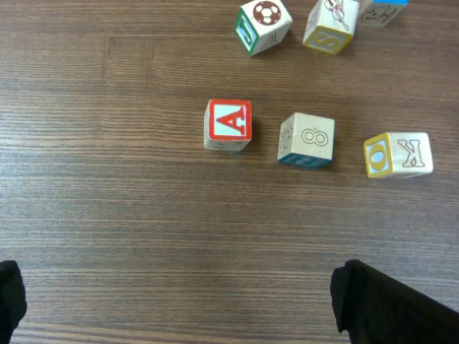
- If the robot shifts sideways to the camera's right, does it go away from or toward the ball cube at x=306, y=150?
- Toward.
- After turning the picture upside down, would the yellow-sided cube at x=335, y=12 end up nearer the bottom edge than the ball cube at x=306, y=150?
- Yes.
